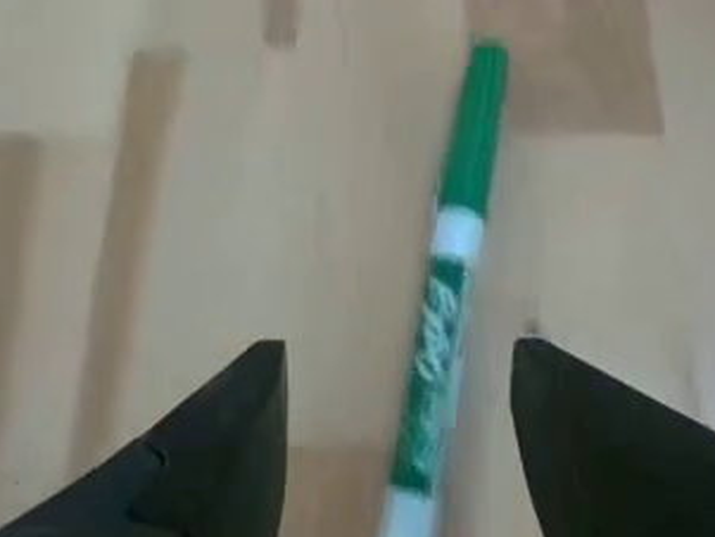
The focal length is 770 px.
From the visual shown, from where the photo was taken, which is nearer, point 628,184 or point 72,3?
point 628,184

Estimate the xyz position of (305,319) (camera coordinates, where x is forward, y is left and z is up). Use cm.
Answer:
(17.1, 1.2, -1.1)

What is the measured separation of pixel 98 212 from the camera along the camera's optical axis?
18.1cm

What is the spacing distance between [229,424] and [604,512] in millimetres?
39

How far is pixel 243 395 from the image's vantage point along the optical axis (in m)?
0.09

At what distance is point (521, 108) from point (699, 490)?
0.442 feet

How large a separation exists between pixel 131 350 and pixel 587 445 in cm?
11.4

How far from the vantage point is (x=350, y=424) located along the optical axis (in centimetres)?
16.3

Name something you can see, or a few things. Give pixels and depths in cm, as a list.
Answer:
- green marker (438, 352): 16.2 cm
- counter (706, 279): 17.1 cm

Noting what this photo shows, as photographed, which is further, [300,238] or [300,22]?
[300,22]

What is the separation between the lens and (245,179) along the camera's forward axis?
0.18 m

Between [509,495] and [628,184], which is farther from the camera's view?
[628,184]

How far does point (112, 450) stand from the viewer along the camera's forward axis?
16.2 cm

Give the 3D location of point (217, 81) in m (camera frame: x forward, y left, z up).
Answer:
(0.192, 0.036, 0.047)

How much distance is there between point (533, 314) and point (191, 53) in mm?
107

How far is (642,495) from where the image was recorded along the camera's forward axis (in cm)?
7.2

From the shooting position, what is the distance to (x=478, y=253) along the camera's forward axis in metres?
0.17

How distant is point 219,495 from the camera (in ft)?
0.22
